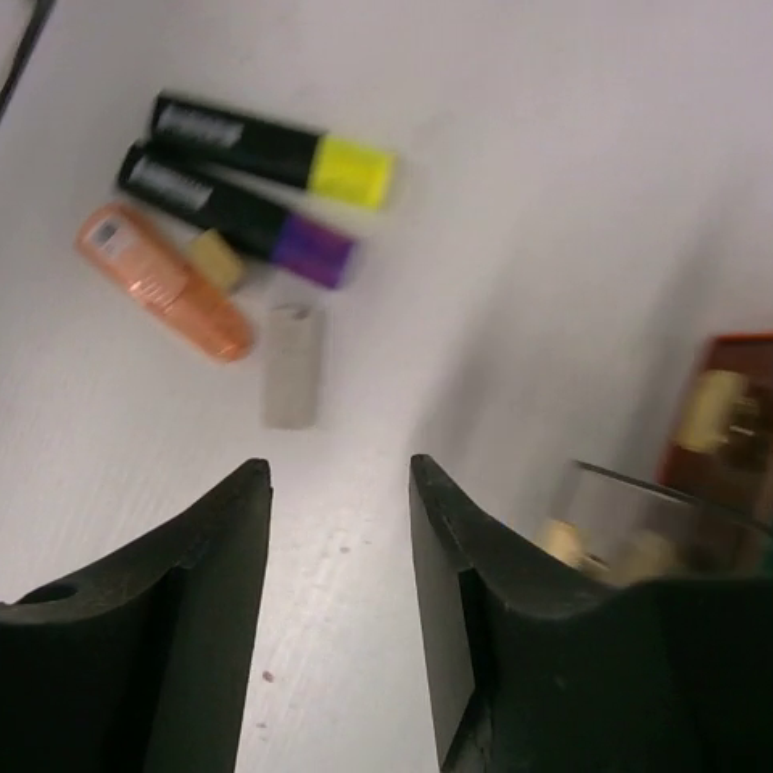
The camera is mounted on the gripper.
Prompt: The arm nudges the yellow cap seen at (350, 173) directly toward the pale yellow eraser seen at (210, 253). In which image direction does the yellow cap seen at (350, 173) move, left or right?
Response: left

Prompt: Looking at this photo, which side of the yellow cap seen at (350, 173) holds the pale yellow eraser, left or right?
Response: left

